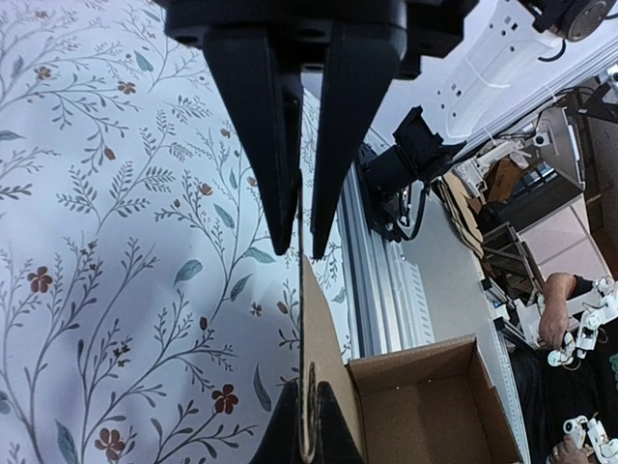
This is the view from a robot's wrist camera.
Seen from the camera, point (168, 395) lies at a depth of 15.0 centimetres.
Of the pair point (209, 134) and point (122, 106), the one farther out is point (209, 134).
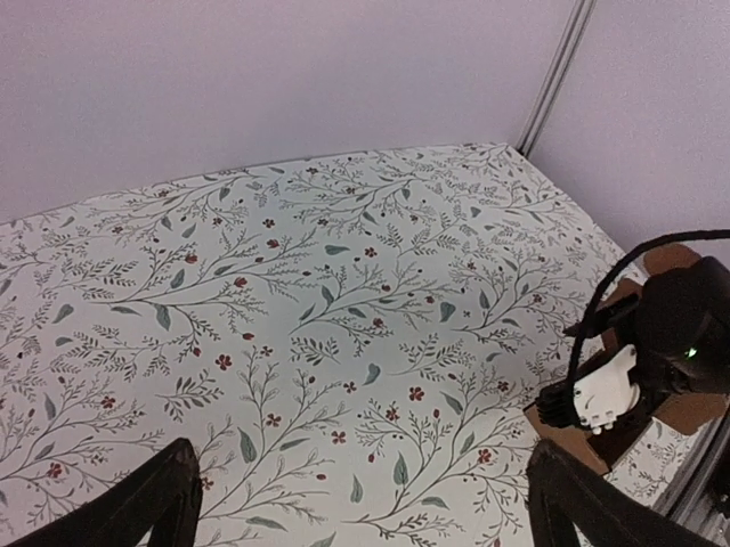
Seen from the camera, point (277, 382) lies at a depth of 36.4 centimetres.
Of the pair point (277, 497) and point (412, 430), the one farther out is point (412, 430).
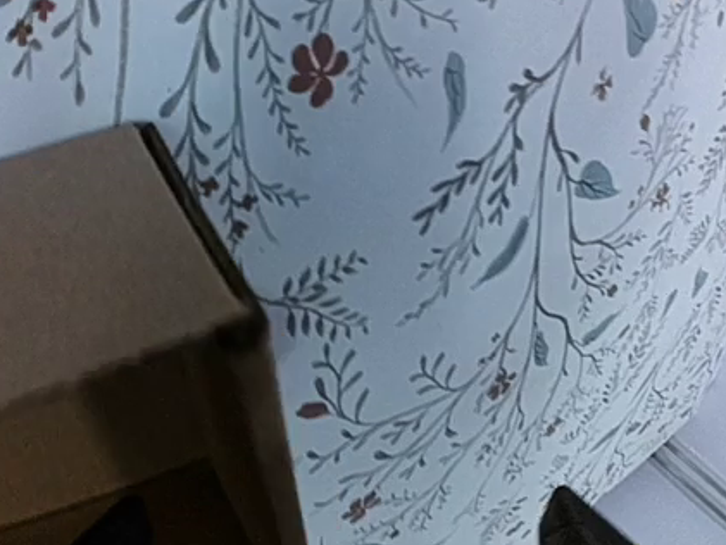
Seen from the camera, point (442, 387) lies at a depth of 20.8 centimetres.
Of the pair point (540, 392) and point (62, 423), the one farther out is point (540, 392).
